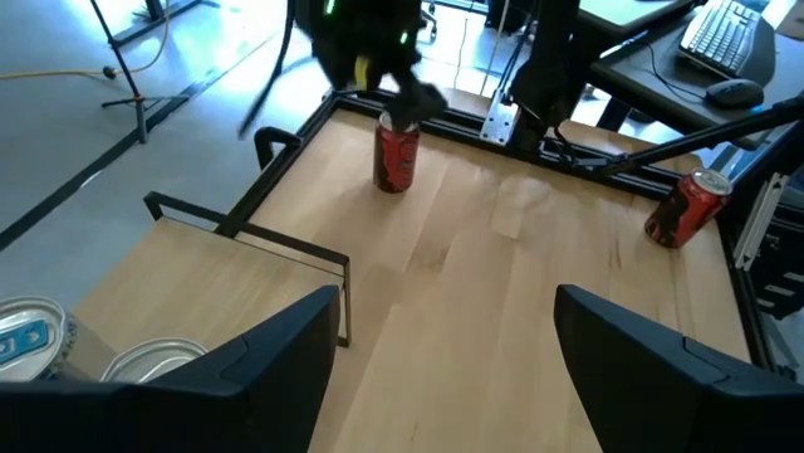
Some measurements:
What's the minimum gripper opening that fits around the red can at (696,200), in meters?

0.064 m.

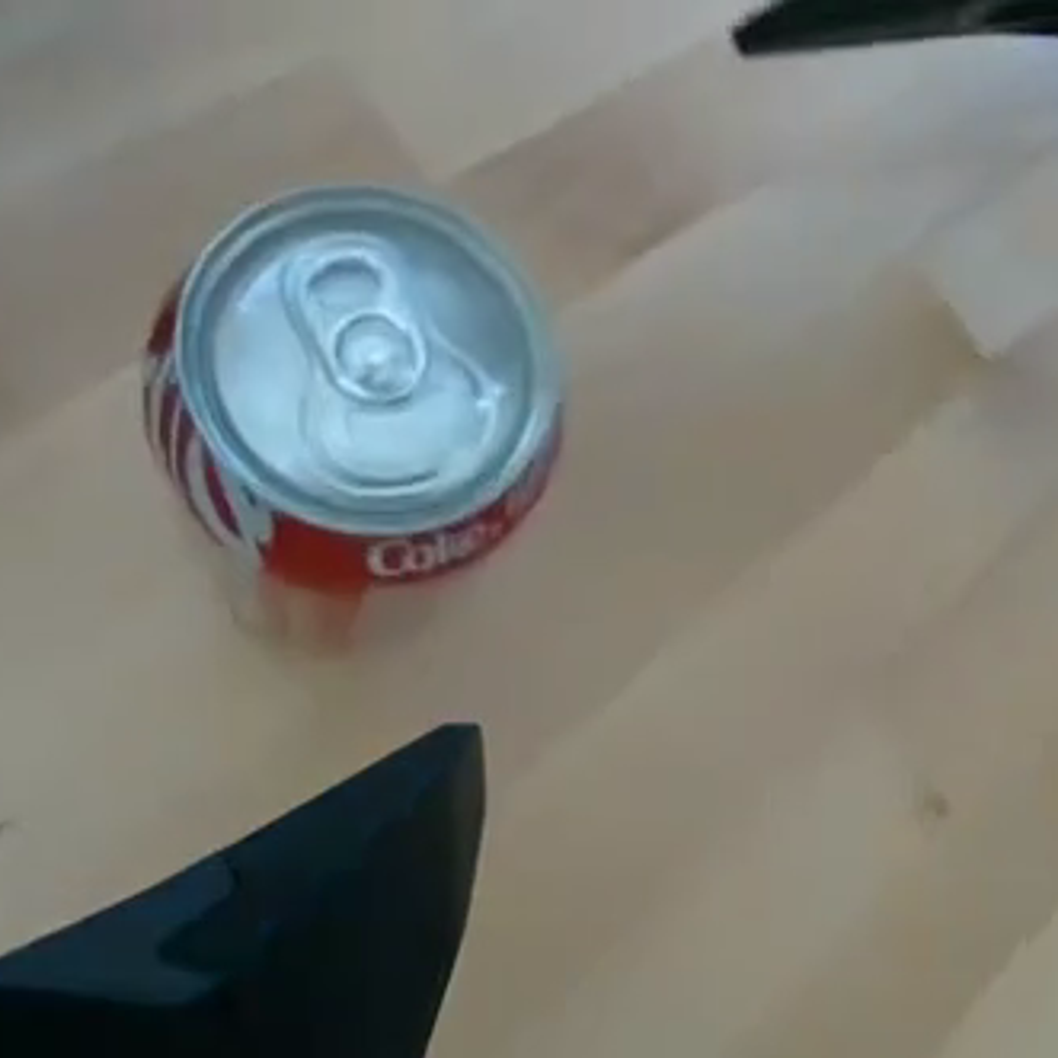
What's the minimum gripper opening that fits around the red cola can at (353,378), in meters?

0.062 m.

